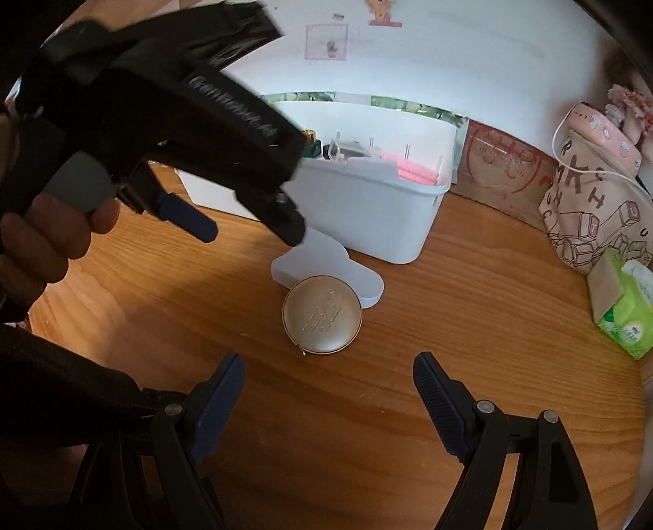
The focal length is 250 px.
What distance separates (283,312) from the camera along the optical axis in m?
0.16

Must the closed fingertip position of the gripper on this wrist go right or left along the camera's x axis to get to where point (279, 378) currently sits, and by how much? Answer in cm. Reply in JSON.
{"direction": "left", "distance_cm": 3.4}

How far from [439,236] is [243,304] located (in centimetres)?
19.9

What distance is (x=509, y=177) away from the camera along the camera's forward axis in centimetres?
29.7

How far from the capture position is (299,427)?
0.13m

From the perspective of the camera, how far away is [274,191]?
0.09 metres

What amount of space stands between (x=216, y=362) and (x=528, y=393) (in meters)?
0.23

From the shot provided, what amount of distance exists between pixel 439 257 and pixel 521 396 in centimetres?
14.5

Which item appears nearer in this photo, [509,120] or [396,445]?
[396,445]

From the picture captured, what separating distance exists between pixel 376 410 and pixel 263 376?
75 millimetres

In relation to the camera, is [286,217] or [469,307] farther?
[469,307]

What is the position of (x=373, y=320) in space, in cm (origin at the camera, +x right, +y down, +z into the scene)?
(3.1, 2.3, 18.0)

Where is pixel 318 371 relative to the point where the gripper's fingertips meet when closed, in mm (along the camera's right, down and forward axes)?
(-8, 17, 27)

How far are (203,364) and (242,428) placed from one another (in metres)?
0.05

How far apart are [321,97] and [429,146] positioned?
0.630 feet

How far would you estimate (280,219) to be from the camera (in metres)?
0.11

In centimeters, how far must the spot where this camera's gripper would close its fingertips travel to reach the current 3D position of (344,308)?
3.7

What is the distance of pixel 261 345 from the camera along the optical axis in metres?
0.17

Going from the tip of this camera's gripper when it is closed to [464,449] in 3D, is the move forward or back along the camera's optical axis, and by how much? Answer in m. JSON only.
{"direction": "back", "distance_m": 0.072}

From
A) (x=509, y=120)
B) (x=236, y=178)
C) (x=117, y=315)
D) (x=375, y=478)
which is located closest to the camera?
(x=236, y=178)

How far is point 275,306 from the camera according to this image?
7.40 inches

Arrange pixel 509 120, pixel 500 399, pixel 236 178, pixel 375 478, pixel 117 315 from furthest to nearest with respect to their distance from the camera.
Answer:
pixel 509 120
pixel 117 315
pixel 500 399
pixel 375 478
pixel 236 178

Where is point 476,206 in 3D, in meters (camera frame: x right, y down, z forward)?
(0.195, -0.109, 0.283)

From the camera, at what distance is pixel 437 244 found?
9.15 inches

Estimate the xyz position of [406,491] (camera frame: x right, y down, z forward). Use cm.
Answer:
(4.4, 11.7, 10.5)

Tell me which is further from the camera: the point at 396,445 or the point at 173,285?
the point at 173,285

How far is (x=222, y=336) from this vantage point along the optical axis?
0.562 ft
